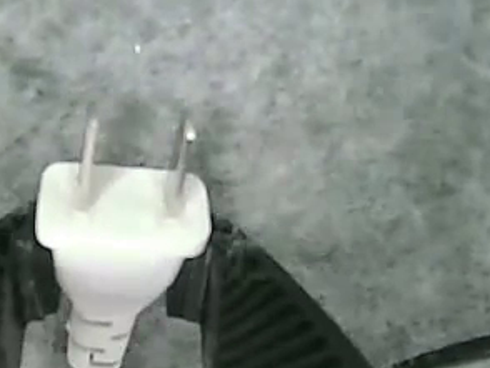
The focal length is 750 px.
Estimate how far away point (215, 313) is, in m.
0.105
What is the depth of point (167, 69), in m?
0.108
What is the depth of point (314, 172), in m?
0.115
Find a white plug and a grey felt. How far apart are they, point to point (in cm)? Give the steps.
White plug: pixel (119, 227), depth: about 10.6 cm
Grey felt: pixel (404, 7), depth: about 10.4 cm
Offset across the image: about 5.0 cm
Depth offset = 10.6 - 10.4 = 0.2 cm
Distance = sqrt(offset across the image^2 + depth offset^2) = sqrt(5.0^2 + 0.2^2) = 5.0 cm
